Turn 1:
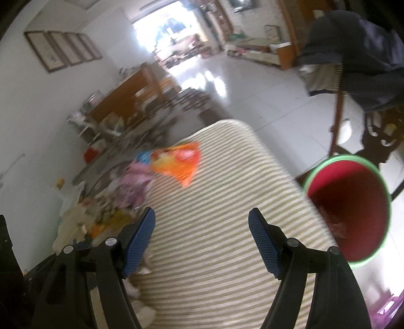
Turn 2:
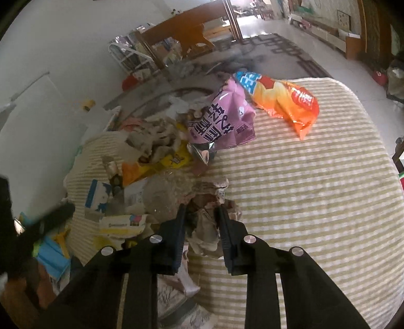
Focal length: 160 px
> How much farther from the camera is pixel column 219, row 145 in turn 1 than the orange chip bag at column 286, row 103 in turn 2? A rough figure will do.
17 centimetres
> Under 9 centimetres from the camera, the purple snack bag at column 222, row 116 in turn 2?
No
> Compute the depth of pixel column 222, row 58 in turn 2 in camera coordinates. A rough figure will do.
Approximately 41 centimetres
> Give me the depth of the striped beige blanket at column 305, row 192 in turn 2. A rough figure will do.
Approximately 16 centimetres
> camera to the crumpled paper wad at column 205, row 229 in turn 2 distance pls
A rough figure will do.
Approximately 11 centimetres
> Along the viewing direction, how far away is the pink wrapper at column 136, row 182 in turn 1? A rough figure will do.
Approximately 28 centimetres
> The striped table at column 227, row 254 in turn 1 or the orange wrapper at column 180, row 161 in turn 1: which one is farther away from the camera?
The orange wrapper
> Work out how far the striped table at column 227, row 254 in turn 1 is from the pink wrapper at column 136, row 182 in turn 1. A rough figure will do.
Approximately 20 centimetres
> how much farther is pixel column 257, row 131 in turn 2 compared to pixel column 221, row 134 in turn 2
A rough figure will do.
Approximately 3 centimetres
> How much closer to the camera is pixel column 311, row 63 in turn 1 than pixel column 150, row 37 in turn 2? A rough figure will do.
15 centimetres
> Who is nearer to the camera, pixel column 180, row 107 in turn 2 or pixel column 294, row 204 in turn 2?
Pixel column 294, row 204 in turn 2
